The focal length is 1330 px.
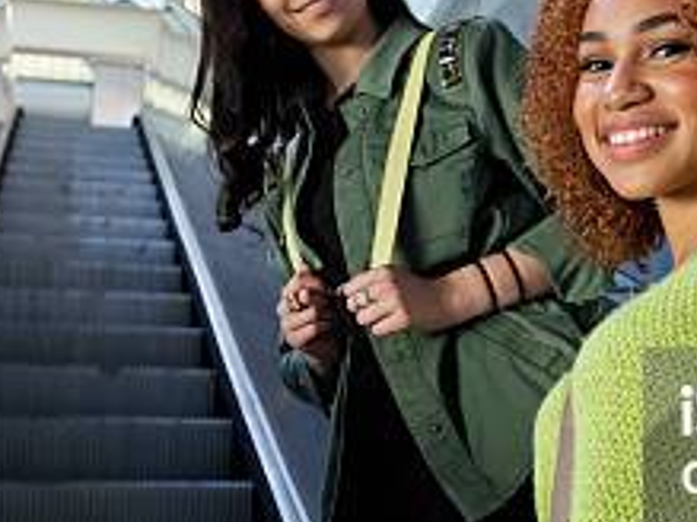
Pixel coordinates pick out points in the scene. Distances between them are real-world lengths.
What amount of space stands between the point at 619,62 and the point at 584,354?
0.29 m

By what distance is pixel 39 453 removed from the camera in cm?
425

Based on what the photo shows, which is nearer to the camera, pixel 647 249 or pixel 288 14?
pixel 647 249

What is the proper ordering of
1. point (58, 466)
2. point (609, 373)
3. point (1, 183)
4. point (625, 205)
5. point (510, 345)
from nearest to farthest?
point (609, 373), point (625, 205), point (510, 345), point (58, 466), point (1, 183)

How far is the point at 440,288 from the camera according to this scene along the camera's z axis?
71.0 inches

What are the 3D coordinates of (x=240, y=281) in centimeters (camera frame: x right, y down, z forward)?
(-39, 7, 492)

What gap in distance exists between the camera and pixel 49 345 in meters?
5.20

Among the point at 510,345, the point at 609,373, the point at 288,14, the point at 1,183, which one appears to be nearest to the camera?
the point at 609,373

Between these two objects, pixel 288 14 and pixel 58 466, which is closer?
pixel 288 14

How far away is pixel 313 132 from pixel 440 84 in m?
0.27

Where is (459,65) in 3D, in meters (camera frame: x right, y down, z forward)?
(0.17, -0.29, 1.95)

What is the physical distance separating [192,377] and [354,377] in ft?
10.1

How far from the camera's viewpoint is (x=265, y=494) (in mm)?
3791

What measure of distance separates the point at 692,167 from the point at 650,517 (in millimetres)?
346

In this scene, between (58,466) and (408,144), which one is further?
(58,466)

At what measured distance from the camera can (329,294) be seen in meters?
1.98

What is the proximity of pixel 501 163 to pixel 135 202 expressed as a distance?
662cm

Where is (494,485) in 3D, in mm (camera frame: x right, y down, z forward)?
(190, 289, 1716)

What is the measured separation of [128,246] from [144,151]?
3.89 m

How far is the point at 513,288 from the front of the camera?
1792 mm

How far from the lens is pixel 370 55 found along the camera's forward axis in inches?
82.7

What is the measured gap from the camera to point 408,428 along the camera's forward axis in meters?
1.83

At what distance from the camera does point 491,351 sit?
1.79 meters
